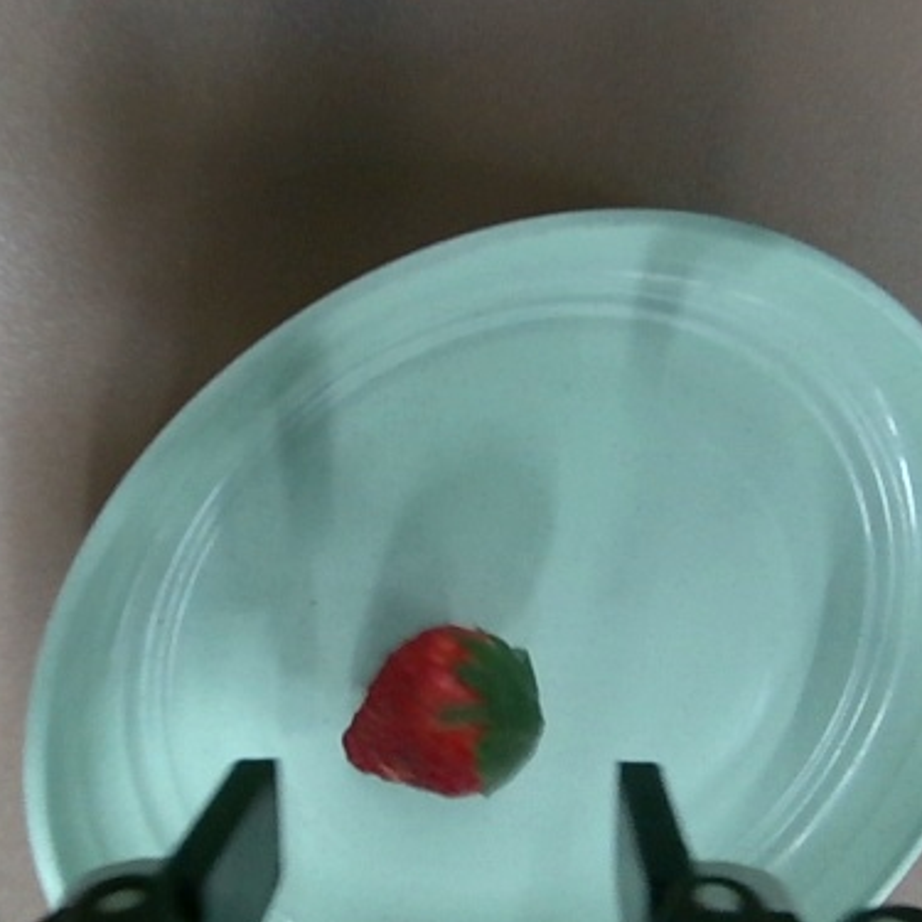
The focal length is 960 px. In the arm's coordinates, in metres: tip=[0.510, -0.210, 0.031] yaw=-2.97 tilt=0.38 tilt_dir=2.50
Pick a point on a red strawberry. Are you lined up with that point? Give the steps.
Red strawberry: at (446, 721)
Going straight down, the gripper lands at: (435, 772)
Offset right in the picture ≈ 0.003 m
Offset up in the picture ≈ 0.009 m
Picture right, in the arm's axes = (cos(yaw), sin(yaw)) = (cos(-2.97), sin(-2.97)) = (-0.985, -0.171)
Picture up, in the arm's axes = (-sin(yaw), cos(yaw)) = (0.171, -0.985)
Move = offset right × picture right + offset up × picture up = 0.003 × (-0.985, -0.171) + 0.009 × (0.171, -0.985) = (-0.001, -0.009) m
New position = tip + move = (0.510, -0.210) + (-0.001, -0.009) = (0.509, -0.219) m
Distance to move = √((-0.001)² + (-0.009)²) = 0.009 m
Lined up (within 0.02 m)? 0.009 < 0.02, so yes
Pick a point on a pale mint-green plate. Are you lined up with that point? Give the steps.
Pale mint-green plate: at (655, 448)
Going straight down, the gripper lands at: (435, 772)
Offset right in the picture ≈ 0.053 m
Offset up in the picture ≈ 0.047 m
Picture right, in the arm's axes = (cos(yaw), sin(yaw)) = (cos(-2.97), sin(-2.97)) = (-0.985, -0.171)
Picture up, in the arm's axes = (-sin(yaw), cos(yaw)) = (0.171, -0.985)
Move = offset right × picture right + offset up × picture up = 0.053 × (-0.985, -0.171) + 0.047 × (0.171, -0.985) = (-0.044, -0.055) m
New position = tip + move = (0.510, -0.210) + (-0.044, -0.055) = (0.466, -0.265) m
Distance to move = √((-0.044)² + (-0.055)²) = 0.070 m
Lined up (within 0.02 m)? 0.070 ≥ 0.02, so no
